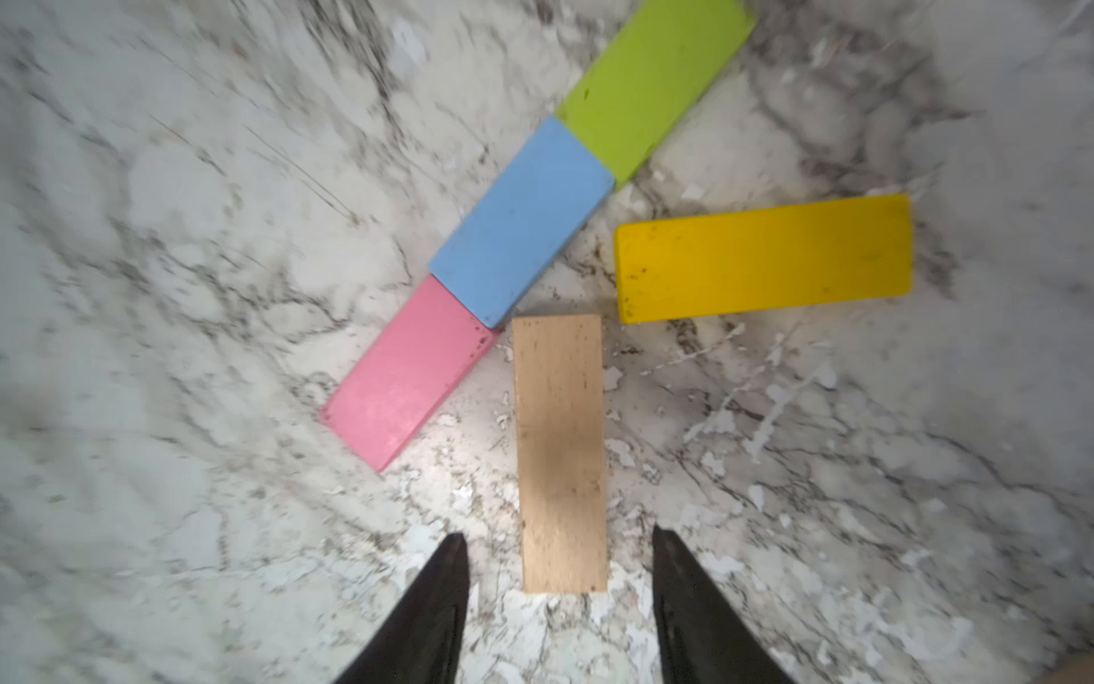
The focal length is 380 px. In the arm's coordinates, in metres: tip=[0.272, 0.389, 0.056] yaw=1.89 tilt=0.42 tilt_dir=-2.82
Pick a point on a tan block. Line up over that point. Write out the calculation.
Tan block: pixel (559, 450)
Where the gripper would land: (552, 497)
Error right in the picture ≈ 0.003 m
Error up in the picture ≈ 0.015 m
Picture right, in the arm's axes = (cos(yaw), sin(yaw)) = (cos(1.89), sin(1.89)) = (-0.314, 0.949)
Picture up, in the arm's axes = (-sin(yaw), cos(yaw)) = (-0.949, -0.314)
Move = error right * picture right + error up * picture up = 0.003 * (-0.314, 0.949) + 0.015 * (-0.949, -0.314) = (-0.015, -0.002) m
New position = tip + move = (0.272, 0.389) + (-0.015, -0.002) = (0.257, 0.387) m
Distance to move = sqrt((-0.015)^2 + (-0.002)^2) = 0.015 m
Already lined up (within 0.02 m)? 0.015 < 0.02, so yes
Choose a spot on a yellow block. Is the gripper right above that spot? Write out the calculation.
Yellow block: pixel (763, 257)
Where the gripper would land: (552, 497)
Error right in the picture ≈ 0.067 m
Error up in the picture ≈ 0.074 m
Picture right, in the arm's axes = (cos(yaw), sin(yaw)) = (cos(1.89), sin(1.89)) = (-0.314, 0.949)
Picture up, in the arm's axes = (-sin(yaw), cos(yaw)) = (-0.949, -0.314)
Move = error right * picture right + error up * picture up = 0.067 * (-0.314, 0.949) + 0.074 * (-0.949, -0.314) = (-0.091, 0.040) m
New position = tip + move = (0.272, 0.389) + (-0.091, 0.040) = (0.181, 0.429) m
Distance to move = sqrt((-0.091)^2 + 0.040^2) = 0.099 m
Lined up (within 0.02 m)? 0.099 >= 0.02, so no
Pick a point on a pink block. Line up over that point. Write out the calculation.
Pink block: pixel (409, 379)
Where the gripper would land: (552, 497)
Error right in the picture ≈ -0.047 m
Error up in the picture ≈ 0.037 m
Picture right, in the arm's axes = (cos(yaw), sin(yaw)) = (cos(1.89), sin(1.89)) = (-0.314, 0.949)
Picture up, in the arm's axes = (-sin(yaw), cos(yaw)) = (-0.949, -0.314)
Move = error right * picture right + error up * picture up = -0.047 * (-0.314, 0.949) + 0.037 * (-0.949, -0.314) = (-0.020, -0.056) m
New position = tip + move = (0.272, 0.389) + (-0.020, -0.056) = (0.252, 0.333) m
Distance to move = sqrt((-0.020)^2 + (-0.056)^2) = 0.059 m
Already lined up (within 0.02 m)? 0.059 >= 0.02, so no
